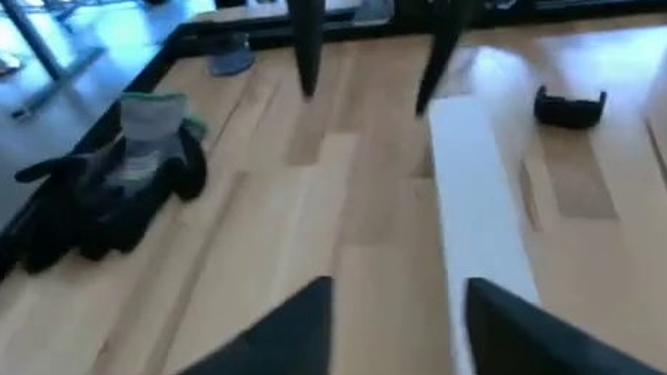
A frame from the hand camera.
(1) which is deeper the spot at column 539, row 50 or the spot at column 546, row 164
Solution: the spot at column 539, row 50
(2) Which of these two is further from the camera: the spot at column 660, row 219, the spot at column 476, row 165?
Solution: the spot at column 476, row 165
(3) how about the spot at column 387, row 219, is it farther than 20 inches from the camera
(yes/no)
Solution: no
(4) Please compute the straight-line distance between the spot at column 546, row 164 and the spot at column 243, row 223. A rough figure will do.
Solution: roughly 11 inches
